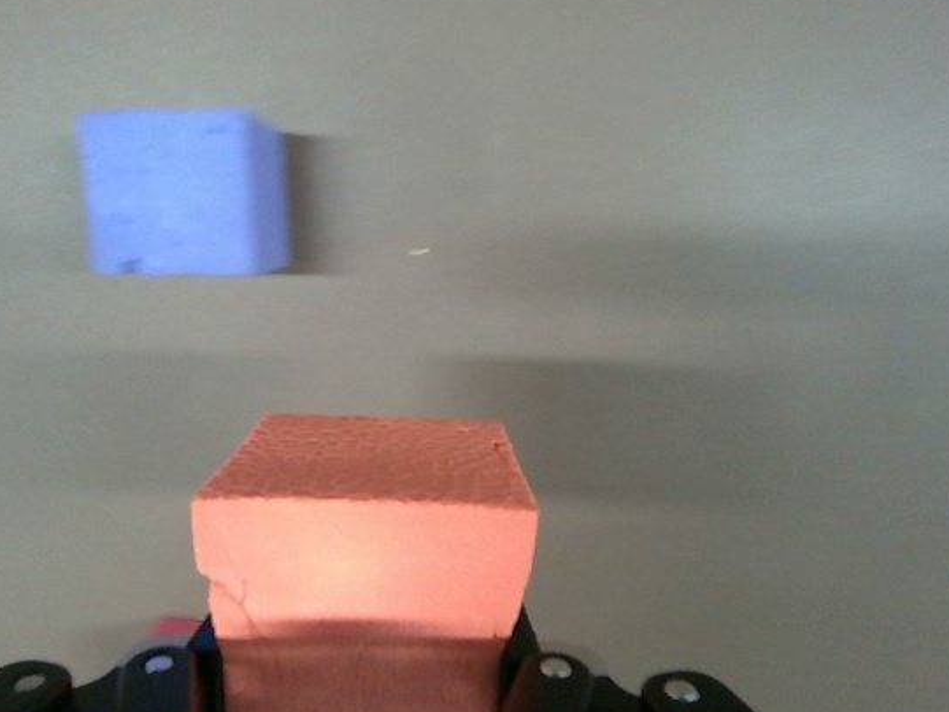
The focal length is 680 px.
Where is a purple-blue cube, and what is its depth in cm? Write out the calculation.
Location: (185, 183)
Endpoints: (86, 194), (286, 191)
Span in the image = √((286 − 86)² + (194 − 191)²) = 200 px
True span ≈ 7.6 cm
Distance = focal length × true span / span in the image = 680 × 7.6 / 200 = 25.8 cm
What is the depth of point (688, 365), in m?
0.31
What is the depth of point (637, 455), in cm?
32.3
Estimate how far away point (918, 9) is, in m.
0.27
